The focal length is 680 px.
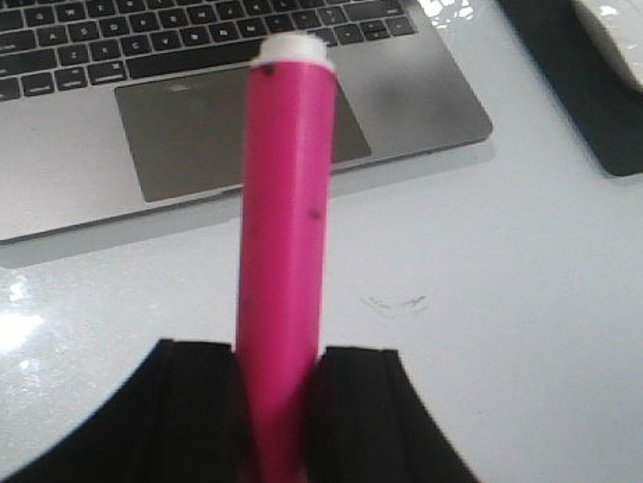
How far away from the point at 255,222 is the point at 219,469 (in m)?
0.042

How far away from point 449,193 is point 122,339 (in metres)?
0.208

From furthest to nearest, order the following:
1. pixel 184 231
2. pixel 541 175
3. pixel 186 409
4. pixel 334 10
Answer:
pixel 334 10, pixel 541 175, pixel 184 231, pixel 186 409

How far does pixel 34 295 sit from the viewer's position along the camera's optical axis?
34.0 cm

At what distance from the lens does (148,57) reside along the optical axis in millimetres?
417

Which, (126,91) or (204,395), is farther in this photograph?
(126,91)

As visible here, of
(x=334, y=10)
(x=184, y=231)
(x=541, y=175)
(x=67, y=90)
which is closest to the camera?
(x=184, y=231)

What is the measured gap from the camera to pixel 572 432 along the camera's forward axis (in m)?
0.352

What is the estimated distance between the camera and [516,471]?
337 millimetres

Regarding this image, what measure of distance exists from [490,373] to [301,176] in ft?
0.906

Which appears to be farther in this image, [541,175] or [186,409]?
[541,175]

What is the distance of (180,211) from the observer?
0.378 m

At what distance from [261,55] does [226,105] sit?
11.88 inches

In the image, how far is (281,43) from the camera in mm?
113

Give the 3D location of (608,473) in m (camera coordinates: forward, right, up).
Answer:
(0.344, 0.139, -0.113)

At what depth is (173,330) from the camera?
1.125ft

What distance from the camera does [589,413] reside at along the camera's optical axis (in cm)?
35.8

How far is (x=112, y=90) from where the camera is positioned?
1.315ft

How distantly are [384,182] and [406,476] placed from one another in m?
0.334

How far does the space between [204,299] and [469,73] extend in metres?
0.244

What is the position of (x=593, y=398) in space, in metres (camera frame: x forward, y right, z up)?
(0.363, 0.139, -0.080)

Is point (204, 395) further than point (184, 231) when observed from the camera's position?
No

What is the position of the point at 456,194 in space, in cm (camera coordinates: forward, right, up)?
(41.6, 8.1, 2.8)
